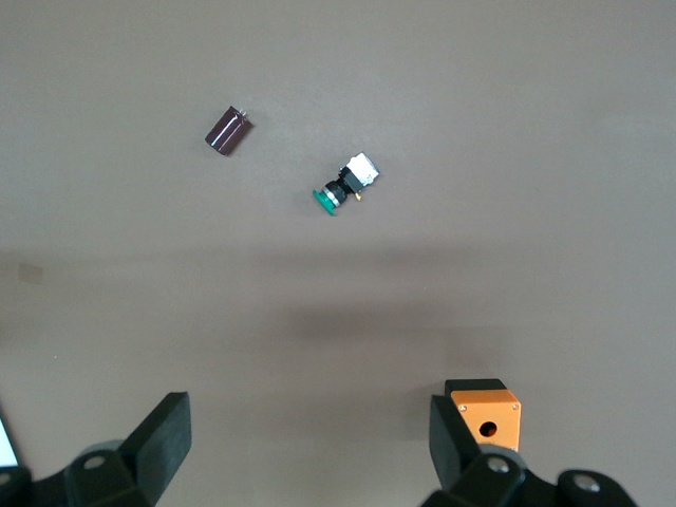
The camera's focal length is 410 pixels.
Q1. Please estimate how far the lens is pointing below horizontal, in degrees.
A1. 80 degrees

